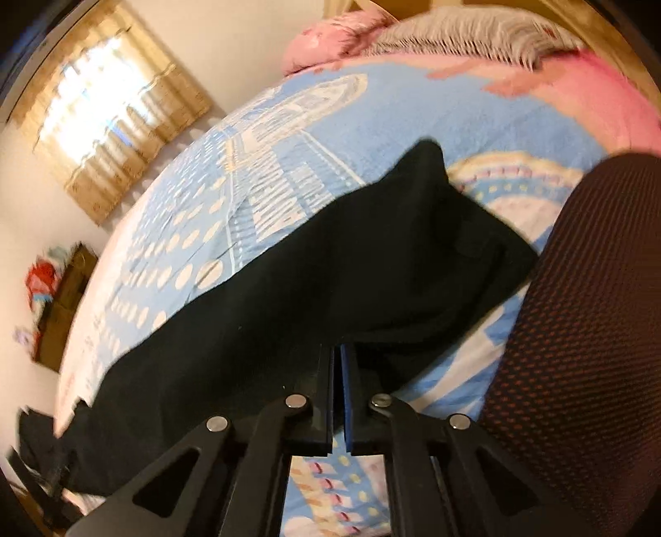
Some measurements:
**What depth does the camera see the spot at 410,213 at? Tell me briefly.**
Roughly 12.4 centimetres from the viewpoint.

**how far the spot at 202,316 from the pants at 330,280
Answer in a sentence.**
My estimate is 10.0 centimetres.

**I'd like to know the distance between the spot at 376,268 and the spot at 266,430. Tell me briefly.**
Around 8.9 centimetres, point to point.

